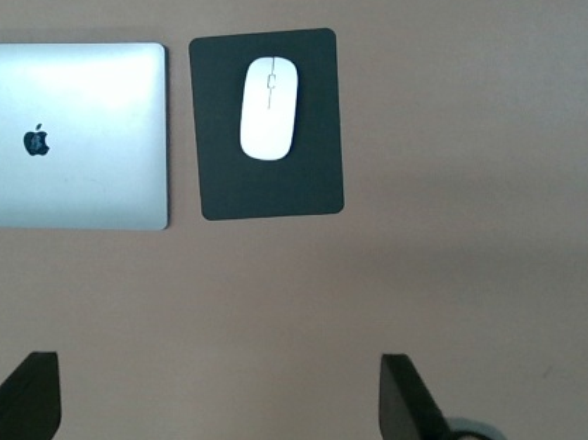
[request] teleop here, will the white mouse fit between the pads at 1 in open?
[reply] No.
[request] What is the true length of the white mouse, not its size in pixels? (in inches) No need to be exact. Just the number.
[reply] 4
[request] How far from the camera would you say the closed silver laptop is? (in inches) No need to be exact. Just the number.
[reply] 25
